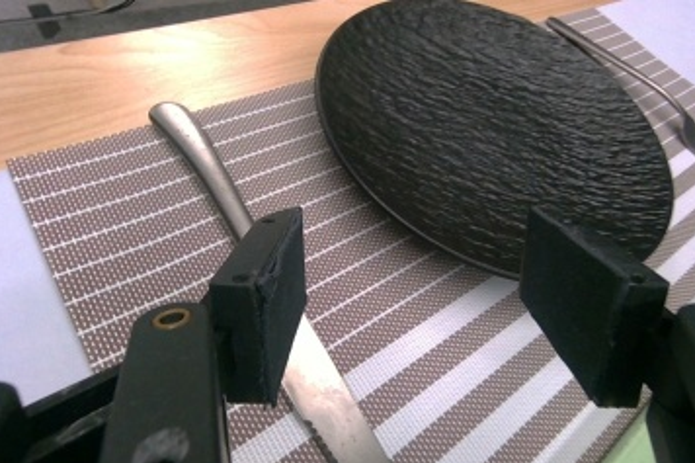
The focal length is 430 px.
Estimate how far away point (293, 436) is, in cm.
15.1
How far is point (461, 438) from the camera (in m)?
0.16
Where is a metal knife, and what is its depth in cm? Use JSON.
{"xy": [327, 405], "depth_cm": 15.9}
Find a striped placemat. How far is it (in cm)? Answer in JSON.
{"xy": [467, 391], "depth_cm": 17.4}
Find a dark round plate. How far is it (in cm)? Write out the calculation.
Position in the image: (481, 124)
Edges: (327, 43), (662, 235)
Span in the image = √((662 - 327)² + (235 - 43)²) = 386 px
Actual span ≈ 20.3 cm
Depth = focal length · actual span / span in the image = 430 · 20.3 / 386 = 22.6 cm
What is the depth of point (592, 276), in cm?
8.1
